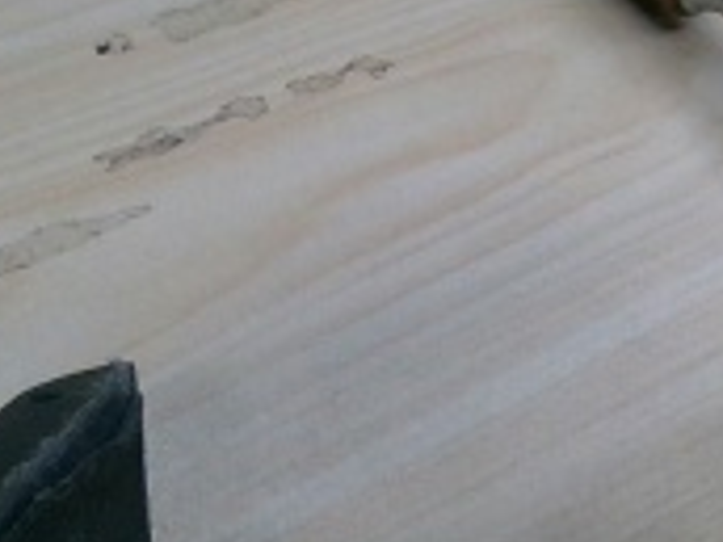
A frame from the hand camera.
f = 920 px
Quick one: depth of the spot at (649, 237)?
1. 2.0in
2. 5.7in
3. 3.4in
2
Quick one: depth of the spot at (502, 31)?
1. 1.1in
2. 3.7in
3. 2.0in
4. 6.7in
4
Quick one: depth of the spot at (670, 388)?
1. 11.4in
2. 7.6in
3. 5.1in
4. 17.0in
3
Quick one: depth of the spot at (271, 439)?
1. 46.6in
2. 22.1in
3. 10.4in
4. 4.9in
4
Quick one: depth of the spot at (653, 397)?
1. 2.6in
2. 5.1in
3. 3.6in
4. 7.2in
2
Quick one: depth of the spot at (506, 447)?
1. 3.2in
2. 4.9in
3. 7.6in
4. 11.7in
2
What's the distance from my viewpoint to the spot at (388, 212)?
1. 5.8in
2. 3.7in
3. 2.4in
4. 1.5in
1
